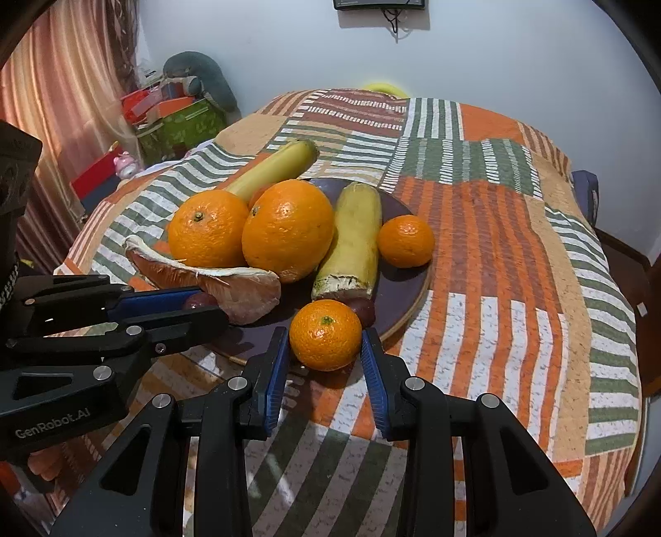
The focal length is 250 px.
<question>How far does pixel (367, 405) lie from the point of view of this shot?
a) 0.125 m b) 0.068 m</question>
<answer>a)</answer>
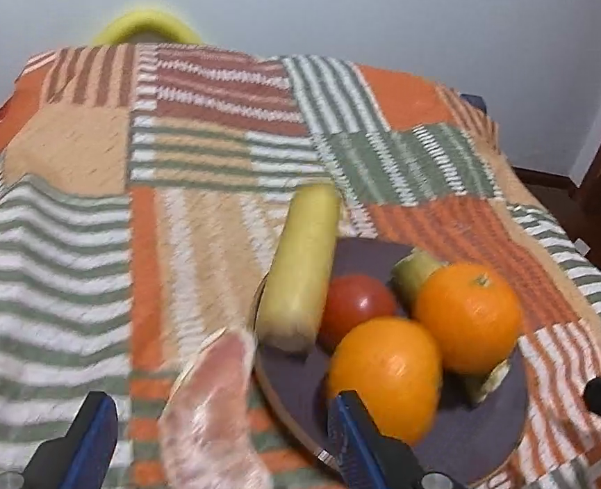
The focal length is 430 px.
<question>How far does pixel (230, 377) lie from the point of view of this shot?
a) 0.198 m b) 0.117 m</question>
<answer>a)</answer>
